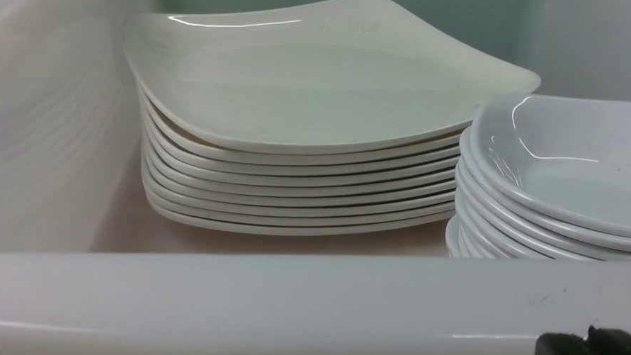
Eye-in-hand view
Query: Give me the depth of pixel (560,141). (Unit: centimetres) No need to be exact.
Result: 33 centimetres
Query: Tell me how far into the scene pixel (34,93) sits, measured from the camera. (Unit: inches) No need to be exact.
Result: 13 inches
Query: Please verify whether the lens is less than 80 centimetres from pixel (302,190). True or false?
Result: true
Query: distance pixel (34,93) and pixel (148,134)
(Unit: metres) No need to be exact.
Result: 0.07 metres
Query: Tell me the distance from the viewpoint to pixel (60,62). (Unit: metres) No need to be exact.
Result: 0.36 metres
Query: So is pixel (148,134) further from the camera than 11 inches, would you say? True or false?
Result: true
